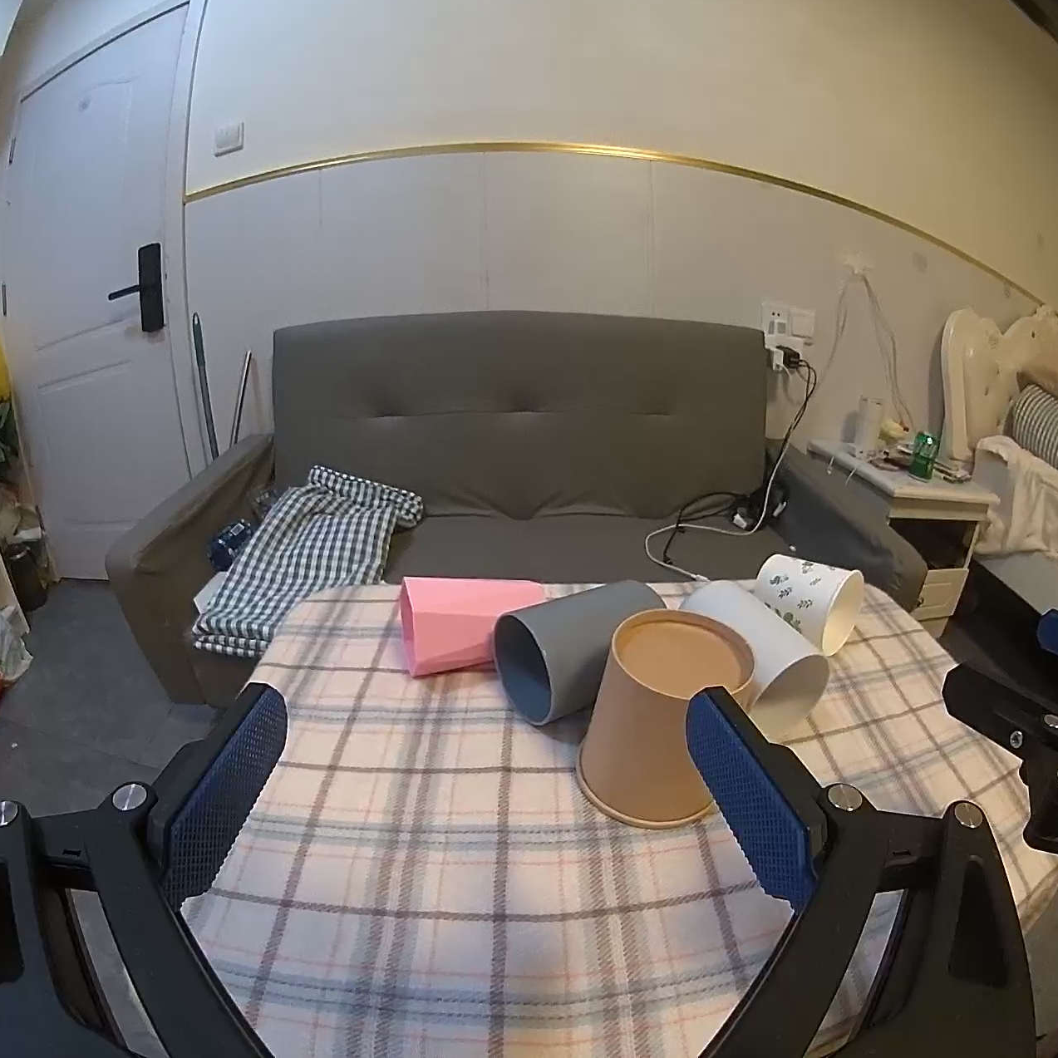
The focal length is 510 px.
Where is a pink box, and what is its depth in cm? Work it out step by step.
Pixel: (450, 617)
Endpoints: (469, 666), (472, 579)
Size in the image = √((472 − 469)² + (666 − 579)²) = 87 px
Physical size ≈ 5.8 cm
Distance from the camera = focal length × physical size ÷ size in the image = 510 × 5.8 ÷ 87 = 34.0 cm
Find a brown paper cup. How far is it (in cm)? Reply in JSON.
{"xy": [635, 767], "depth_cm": 22.0}
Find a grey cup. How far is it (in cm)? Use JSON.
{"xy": [552, 647], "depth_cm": 27.4}
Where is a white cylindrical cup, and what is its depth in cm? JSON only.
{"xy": [787, 696], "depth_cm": 28.2}
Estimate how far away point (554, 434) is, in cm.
107.9
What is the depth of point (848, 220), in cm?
90.8
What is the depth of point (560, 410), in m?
1.068
